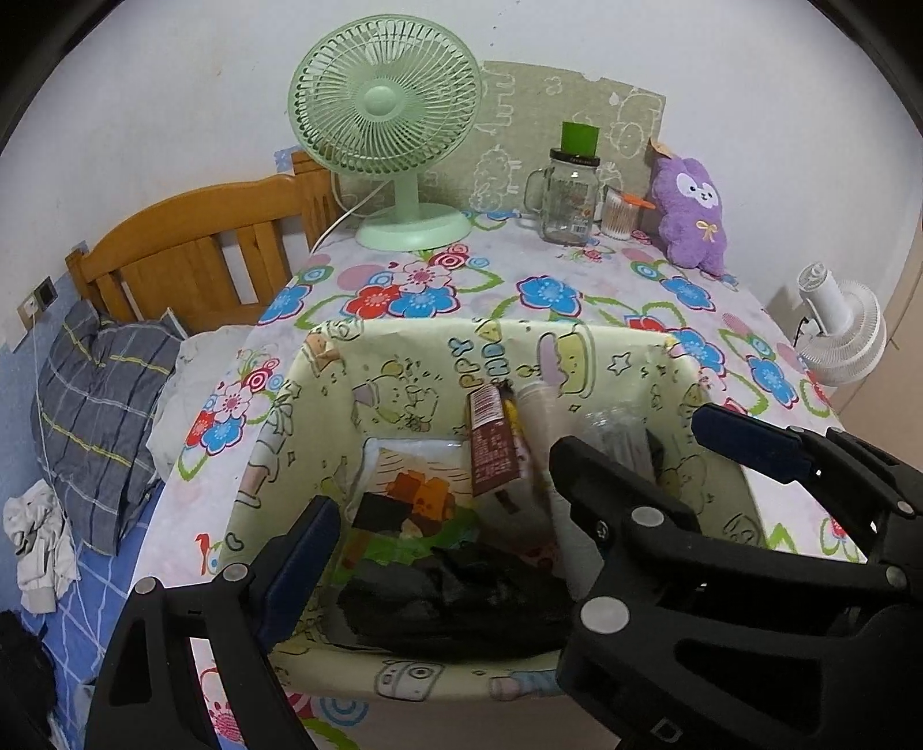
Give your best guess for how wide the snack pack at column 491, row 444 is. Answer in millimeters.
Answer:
About 24 millimeters
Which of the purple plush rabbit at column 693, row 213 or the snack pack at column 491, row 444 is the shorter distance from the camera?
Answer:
The snack pack
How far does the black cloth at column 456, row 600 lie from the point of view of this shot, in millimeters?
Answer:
About 90 millimeters
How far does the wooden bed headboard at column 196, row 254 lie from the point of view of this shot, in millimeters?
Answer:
About 557 millimeters
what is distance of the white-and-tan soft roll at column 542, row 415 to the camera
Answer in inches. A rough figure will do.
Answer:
About 5 inches
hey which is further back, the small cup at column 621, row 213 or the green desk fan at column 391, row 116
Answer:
The small cup
